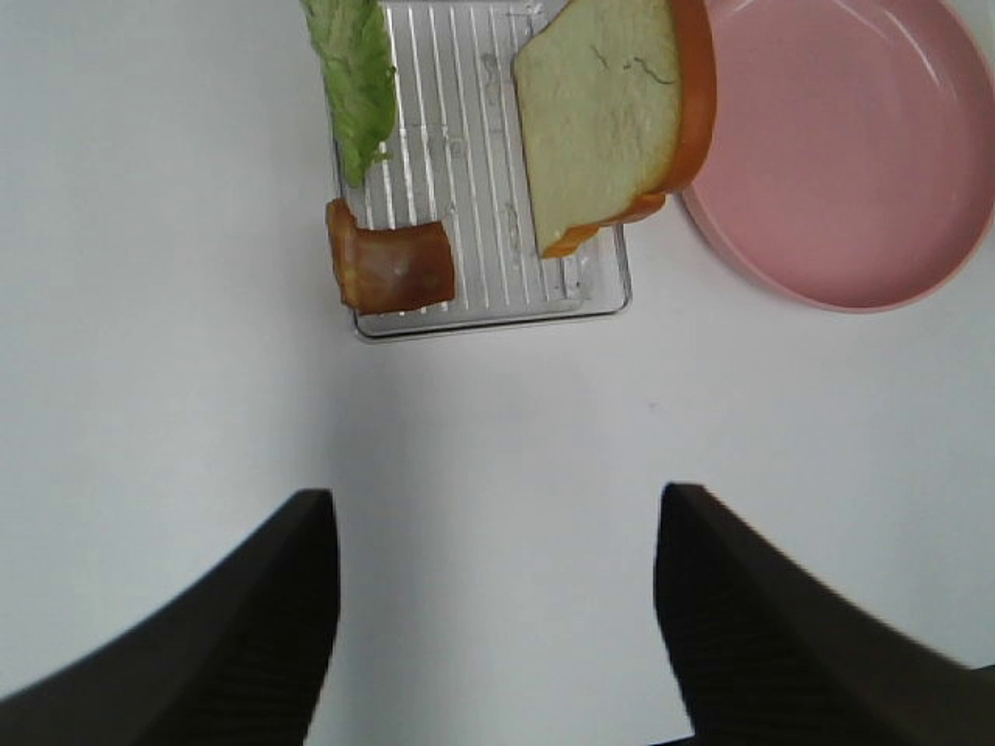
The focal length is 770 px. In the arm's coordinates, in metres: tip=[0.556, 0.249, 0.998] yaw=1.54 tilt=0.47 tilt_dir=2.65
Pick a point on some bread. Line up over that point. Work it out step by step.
Bread: at (616, 78)
Where the gripper would land: (363, 427)
Offset right in the picture: about 0.093 m
Offset up in the picture: about 0.151 m
Picture right, in the arm's axes = (cos(yaw), sin(yaw)) = (cos(1.54), sin(1.54)) = (0.031, 1.000)
Picture up, in the arm's axes = (-sin(yaw), cos(yaw)) = (-1.000, 0.031)
Move = offset right * picture right + offset up * picture up = 0.093 * (0.031, 1.000) + 0.151 * (-1.000, 0.031) = (-0.148, 0.098) m
Target = tip + move = (0.556, 0.249) + (-0.148, 0.098) = (0.408, 0.347) m
Length of the move = sqrt((-0.148)^2 + 0.098^2) = 0.178 m
Already lined up (within 0.02 m)? 0.178 >= 0.02, so no
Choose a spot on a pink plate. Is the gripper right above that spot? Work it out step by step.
Pink plate: at (844, 187)
Where the gripper would land: (363, 427)
Offset right in the picture: about 0.275 m
Offset up in the picture: about 0.141 m
Picture right, in the arm's axes = (cos(yaw), sin(yaw)) = (cos(1.54), sin(1.54)) = (0.031, 1.000)
Picture up, in the arm's axes = (-sin(yaw), cos(yaw)) = (-1.000, 0.031)
Move = offset right * picture right + offset up * picture up = 0.275 * (0.031, 1.000) + 0.141 * (-1.000, 0.031) = (-0.132, 0.279) m
Target = tip + move = (0.556, 0.249) + (-0.132, 0.279) = (0.424, 0.528) m
Length of the move = sqrt((-0.132)^2 + 0.279^2) = 0.309 m
Lined up (within 0.02 m)? 0.309 >= 0.02, so no
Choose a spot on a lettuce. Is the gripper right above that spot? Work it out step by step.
Lettuce: at (350, 39)
Where the gripper would land: (363, 427)
Offset right in the picture: about -0.013 m
Offset up in the picture: about 0.182 m
Picture right, in the arm's axes = (cos(yaw), sin(yaw)) = (cos(1.54), sin(1.54)) = (0.031, 1.000)
Picture up, in the arm's axes = (-sin(yaw), cos(yaw)) = (-1.000, 0.031)
Move = offset right * picture right + offset up * picture up = -0.013 * (0.031, 1.000) + 0.182 * (-1.000, 0.031) = (-0.182, -0.007) m
Target = tip + move = (0.556, 0.249) + (-0.182, -0.007) = (0.374, 0.242) m
Length of the move = sqrt((-0.182)^2 + (-0.007)^2) = 0.182 m
Lined up (within 0.02 m)? 0.182 >= 0.02, so no
